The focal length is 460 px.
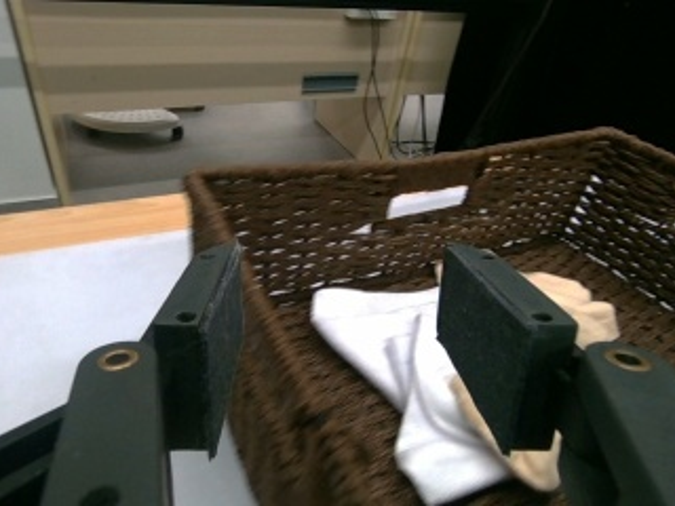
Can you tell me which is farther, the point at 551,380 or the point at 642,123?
the point at 642,123

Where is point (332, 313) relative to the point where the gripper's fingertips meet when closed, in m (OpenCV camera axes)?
(-0.003, 0.034, 0.206)

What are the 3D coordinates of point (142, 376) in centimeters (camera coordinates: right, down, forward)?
(-2.7, 1.7, 6.1)

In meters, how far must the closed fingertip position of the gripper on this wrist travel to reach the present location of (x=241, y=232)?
0.197

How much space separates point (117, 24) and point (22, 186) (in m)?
0.560

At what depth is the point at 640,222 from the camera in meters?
0.414

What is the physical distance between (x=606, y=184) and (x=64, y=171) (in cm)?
145.9

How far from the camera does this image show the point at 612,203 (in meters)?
0.430

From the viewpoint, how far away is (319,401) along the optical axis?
0.499 ft

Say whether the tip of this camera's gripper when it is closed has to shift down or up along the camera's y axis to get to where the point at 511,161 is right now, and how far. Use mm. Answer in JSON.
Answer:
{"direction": "up", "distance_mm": 82}

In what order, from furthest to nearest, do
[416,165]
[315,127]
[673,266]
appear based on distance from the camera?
[315,127]
[673,266]
[416,165]

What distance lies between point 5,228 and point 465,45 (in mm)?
1529

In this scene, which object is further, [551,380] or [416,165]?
[416,165]

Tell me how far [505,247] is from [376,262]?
0.148 meters

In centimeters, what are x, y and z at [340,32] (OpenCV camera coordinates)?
(0.7, -71.9, 149.7)

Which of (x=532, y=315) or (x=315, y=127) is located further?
(x=315, y=127)

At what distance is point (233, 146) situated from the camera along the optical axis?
1946mm

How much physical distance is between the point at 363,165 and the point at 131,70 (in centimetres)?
123.0

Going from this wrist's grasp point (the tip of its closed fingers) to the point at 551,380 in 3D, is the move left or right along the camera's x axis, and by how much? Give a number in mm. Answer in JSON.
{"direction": "right", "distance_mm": 35}

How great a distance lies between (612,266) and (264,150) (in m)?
1.673

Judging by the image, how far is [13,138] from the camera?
119.9 centimetres

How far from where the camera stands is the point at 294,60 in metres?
1.486

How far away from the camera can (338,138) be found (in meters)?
2.125

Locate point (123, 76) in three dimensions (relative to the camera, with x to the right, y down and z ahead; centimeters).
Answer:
(-62.3, -51.3, 127.3)

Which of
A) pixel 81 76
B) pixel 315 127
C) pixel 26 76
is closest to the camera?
pixel 26 76

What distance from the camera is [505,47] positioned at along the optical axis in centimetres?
150.5

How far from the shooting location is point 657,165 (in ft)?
1.299
